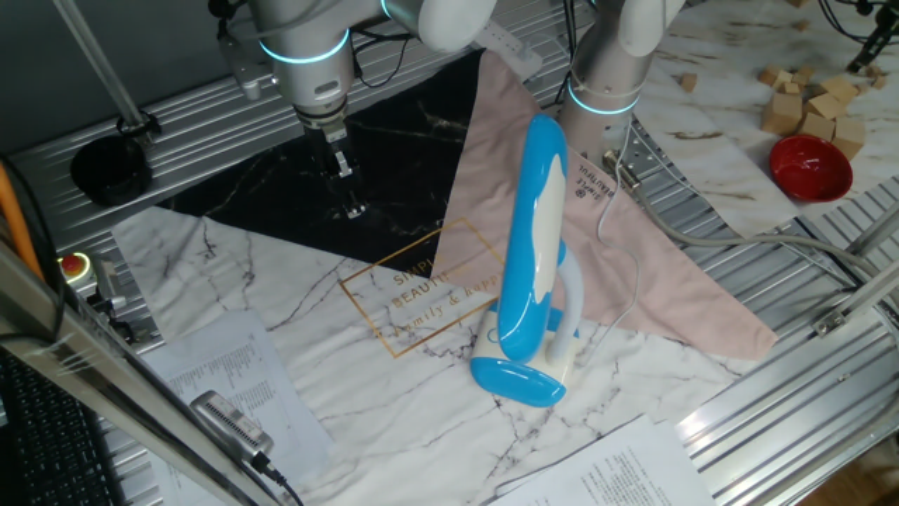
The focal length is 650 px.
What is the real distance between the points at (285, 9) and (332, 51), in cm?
8.0
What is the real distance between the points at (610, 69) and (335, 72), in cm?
48.5
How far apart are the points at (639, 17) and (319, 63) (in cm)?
47.3
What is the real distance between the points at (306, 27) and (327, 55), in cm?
5.2
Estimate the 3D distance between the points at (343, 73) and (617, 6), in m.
0.422
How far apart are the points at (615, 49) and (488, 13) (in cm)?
38.0
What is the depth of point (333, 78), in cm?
74.5
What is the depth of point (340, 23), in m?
0.701
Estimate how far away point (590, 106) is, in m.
1.102
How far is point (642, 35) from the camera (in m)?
0.956
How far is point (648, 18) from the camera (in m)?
0.924
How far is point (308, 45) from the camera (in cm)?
68.8
